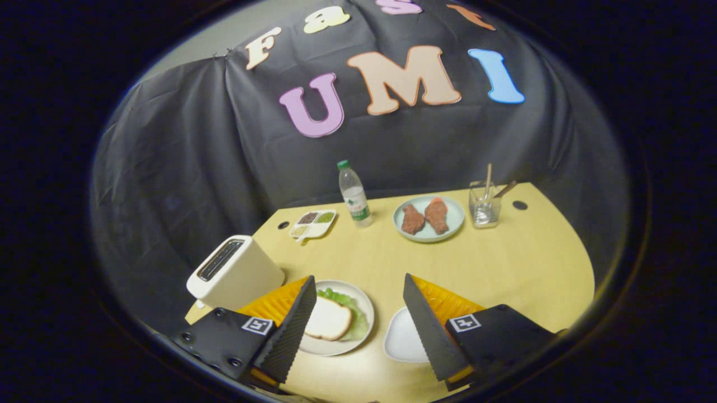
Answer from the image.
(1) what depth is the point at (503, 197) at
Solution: 495 millimetres
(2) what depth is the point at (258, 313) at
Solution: 78 millimetres
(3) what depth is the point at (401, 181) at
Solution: 764 millimetres
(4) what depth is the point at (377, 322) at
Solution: 288 millimetres
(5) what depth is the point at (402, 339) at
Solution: 240 millimetres
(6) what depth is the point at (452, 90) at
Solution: 462 millimetres
